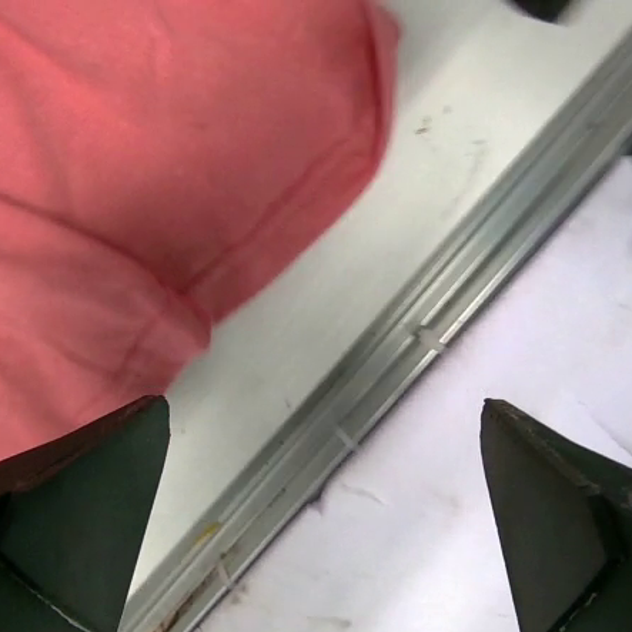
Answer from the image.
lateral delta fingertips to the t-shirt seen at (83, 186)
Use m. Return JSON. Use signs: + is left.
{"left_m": 0.083}
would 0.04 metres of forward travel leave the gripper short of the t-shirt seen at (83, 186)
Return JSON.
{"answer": true}
